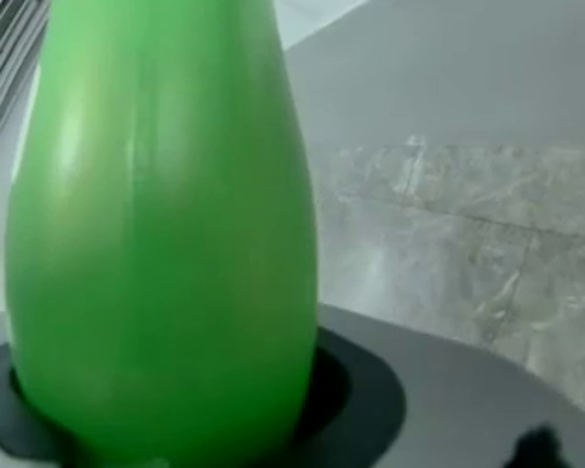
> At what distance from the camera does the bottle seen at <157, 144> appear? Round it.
about 4 cm
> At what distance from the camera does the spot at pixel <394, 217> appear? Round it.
about 99 cm
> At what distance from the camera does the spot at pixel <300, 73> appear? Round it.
about 74 cm
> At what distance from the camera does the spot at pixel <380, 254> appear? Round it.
about 98 cm
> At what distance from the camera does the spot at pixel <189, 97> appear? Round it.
about 4 cm
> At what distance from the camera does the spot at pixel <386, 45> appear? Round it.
about 52 cm
